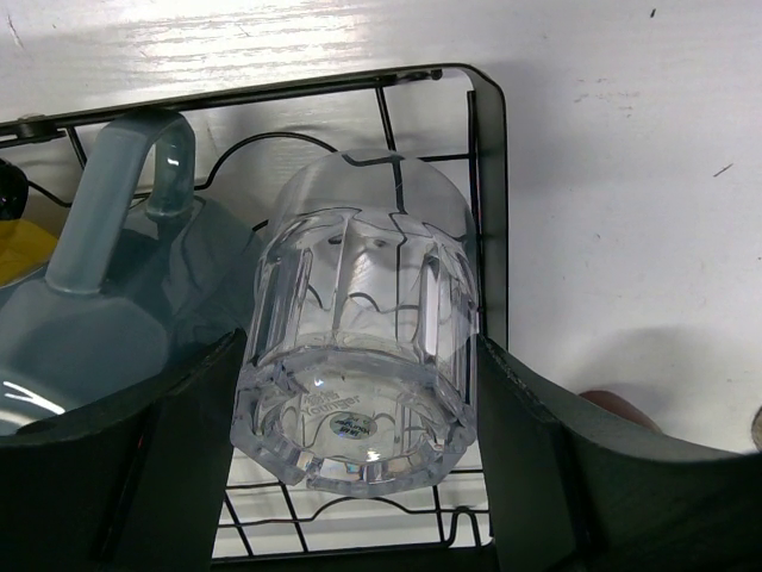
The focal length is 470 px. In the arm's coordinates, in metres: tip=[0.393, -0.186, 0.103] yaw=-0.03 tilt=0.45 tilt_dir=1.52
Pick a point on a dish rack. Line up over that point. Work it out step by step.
Dish rack: pixel (292, 513)
Where the gripper would land: (360, 344)
Offset right in the picture ≈ -0.047 m
Offset up in the picture ≈ -0.173 m
Picture right, in the arm's axes = (cos(yaw), sin(yaw)) = (cos(-0.03), sin(-0.03)) = (1.000, -0.030)
Picture up, in the arm's axes = (-sin(yaw), cos(yaw)) = (0.030, 1.000)
Move = offset right · picture right + offset up · picture up = -0.047 · (1.000, -0.030) + (-0.173) · (0.030, 1.000) = (-0.052, -0.172) m
Goal = tip + move = (0.393, -0.186) + (-0.052, -0.172) = (0.341, -0.358) m
Length of the move = √((-0.052)² + (-0.172)²) = 0.180 m
Lined up to begin with (within 0.02 m)? 0.180 ≥ 0.02, so no
